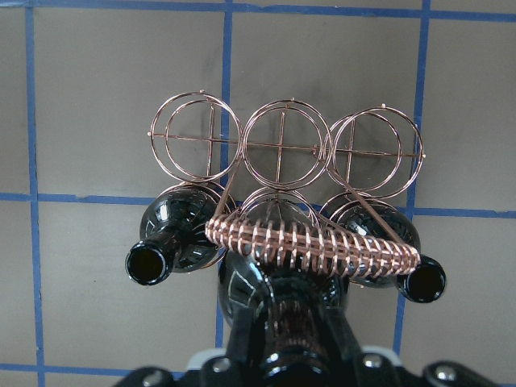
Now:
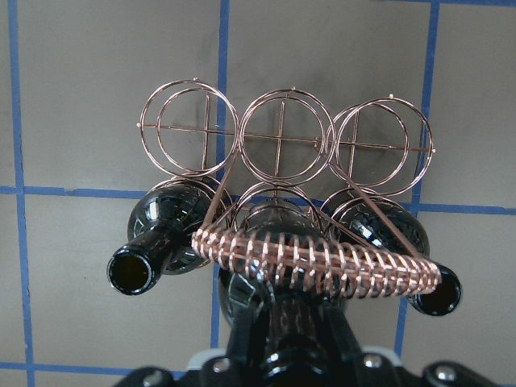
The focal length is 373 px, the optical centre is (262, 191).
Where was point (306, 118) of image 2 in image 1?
[305, 127]
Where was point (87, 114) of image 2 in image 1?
[98, 125]
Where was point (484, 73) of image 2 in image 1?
[473, 84]
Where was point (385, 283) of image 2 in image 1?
[371, 264]
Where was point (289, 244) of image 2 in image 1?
[288, 231]
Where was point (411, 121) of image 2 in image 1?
[403, 129]
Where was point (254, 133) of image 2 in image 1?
[256, 141]
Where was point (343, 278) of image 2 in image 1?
[334, 259]
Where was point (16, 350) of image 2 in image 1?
[27, 352]
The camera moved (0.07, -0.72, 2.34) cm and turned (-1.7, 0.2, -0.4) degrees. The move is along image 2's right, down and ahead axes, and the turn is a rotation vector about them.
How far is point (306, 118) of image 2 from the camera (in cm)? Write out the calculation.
In image 1: (305, 127)
Lens distortion: small
Without the rotation = (305, 127) rotated by (1.7, -0.2, 0.4) degrees = (304, 116)
Shift in x = 304 - 306 = -2 px, too small to triangulate
Estimated depth: about 44.0 cm
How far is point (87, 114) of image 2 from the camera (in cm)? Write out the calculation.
In image 1: (98, 125)
Lens distortion: small
Without the rotation = (98, 125) rotated by (1.7, -0.2, 0.4) degrees = (96, 112)
Shift in x = 96 - 87 = 9 px, too small to triangulate
Estimated depth: about 44.1 cm
